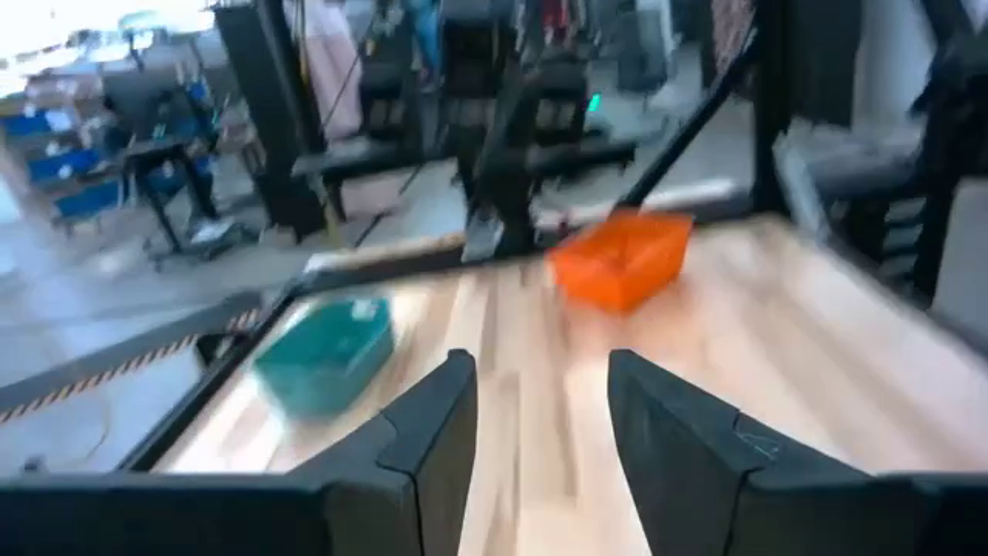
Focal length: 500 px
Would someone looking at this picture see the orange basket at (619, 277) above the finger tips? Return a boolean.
true

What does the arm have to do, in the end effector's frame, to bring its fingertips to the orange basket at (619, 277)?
right 11.4cm, down 11.6cm, forward 39.3cm

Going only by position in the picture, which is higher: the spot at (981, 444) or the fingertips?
the fingertips

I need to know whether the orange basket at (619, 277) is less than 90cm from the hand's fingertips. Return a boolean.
true

